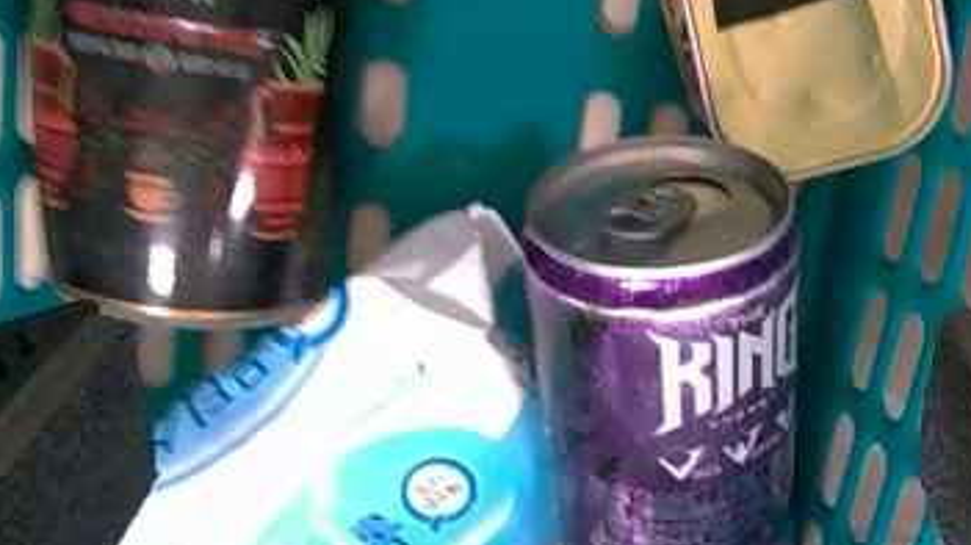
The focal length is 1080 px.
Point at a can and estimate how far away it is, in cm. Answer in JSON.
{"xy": [662, 253], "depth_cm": 19.9}
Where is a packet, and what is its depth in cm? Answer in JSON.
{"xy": [349, 502], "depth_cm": 25.7}
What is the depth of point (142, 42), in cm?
20.2
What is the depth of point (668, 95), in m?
0.283
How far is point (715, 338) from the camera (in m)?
0.201
